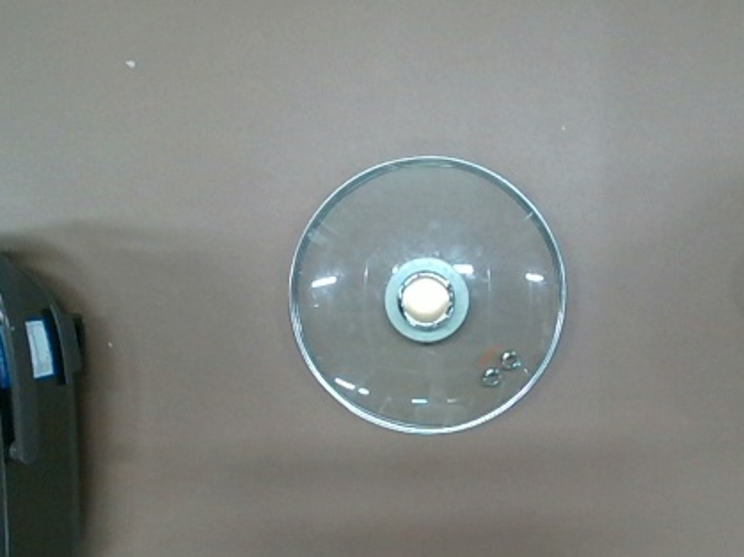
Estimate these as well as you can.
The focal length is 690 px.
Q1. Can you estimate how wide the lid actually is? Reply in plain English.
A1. Something like 240 mm.

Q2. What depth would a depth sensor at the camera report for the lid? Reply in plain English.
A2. Roughly 607 mm.

